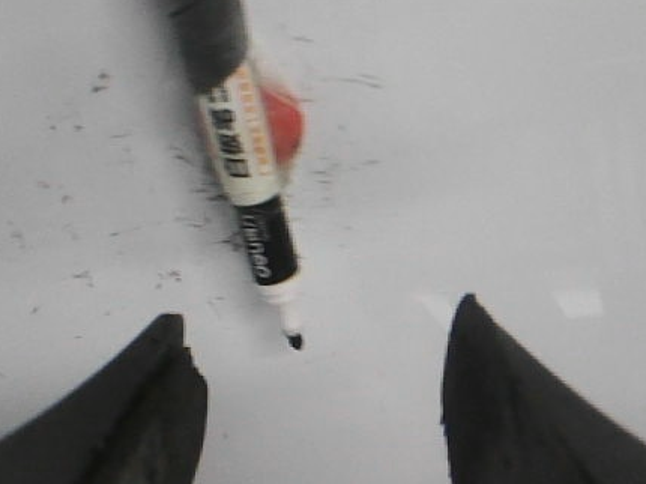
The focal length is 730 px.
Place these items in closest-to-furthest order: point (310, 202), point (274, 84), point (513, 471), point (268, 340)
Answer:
point (513, 471) < point (274, 84) < point (310, 202) < point (268, 340)

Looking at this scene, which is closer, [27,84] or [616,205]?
[27,84]

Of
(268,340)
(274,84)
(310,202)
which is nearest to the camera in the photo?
(274,84)

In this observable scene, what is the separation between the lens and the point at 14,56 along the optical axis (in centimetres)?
20.7

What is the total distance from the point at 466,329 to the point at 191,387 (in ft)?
0.14

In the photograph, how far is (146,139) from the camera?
0.22 m

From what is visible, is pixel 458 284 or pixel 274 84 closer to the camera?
pixel 274 84

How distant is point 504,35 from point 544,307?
0.331 ft

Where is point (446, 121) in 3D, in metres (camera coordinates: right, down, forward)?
(0.038, -0.037, 0.224)

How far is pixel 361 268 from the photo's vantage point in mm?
249

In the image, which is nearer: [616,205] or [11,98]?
[11,98]

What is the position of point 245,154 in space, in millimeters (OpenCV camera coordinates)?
(-21, -24, 197)

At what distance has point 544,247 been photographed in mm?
250

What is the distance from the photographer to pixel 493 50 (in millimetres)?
214

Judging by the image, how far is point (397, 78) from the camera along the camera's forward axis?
0.22 m

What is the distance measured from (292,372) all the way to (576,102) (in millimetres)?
134

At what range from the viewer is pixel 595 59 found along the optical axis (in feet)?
0.71

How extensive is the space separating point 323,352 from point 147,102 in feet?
0.36

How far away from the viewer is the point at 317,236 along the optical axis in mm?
242

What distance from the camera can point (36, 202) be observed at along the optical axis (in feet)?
0.76

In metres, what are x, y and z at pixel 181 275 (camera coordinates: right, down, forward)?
(-0.047, 0.011, 0.247)

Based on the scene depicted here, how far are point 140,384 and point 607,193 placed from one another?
18.8 cm

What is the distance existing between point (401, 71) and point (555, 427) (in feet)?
0.49
